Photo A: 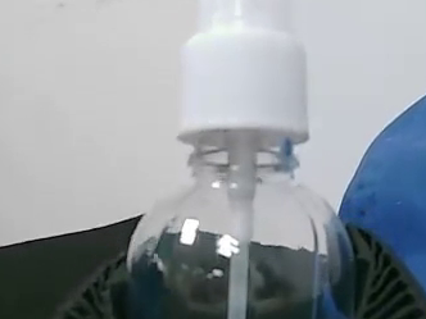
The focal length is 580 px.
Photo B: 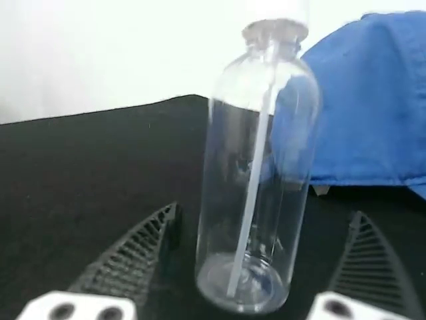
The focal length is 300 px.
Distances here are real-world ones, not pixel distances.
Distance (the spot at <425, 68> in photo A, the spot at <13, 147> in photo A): 546 millimetres
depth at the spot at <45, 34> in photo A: 664 millimetres
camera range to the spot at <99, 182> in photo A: 621 millimetres
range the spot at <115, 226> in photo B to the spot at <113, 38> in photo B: 590 millimetres
